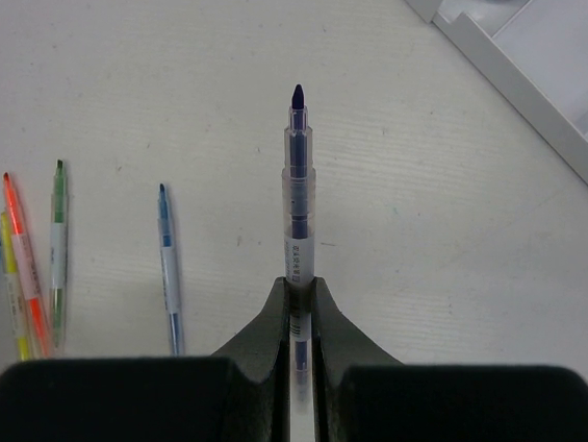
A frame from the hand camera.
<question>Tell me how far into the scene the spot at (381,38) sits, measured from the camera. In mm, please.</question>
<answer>approximately 276 millimetres</answer>
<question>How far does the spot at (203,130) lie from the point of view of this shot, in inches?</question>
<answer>approximately 11.4 inches</answer>
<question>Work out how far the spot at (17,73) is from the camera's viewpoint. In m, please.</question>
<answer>approximately 0.299 metres</answer>
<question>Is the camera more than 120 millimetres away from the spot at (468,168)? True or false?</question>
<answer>true</answer>
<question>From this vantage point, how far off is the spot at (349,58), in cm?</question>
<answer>approximately 27.8 centimetres</answer>
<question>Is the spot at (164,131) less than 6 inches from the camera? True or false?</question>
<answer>false</answer>
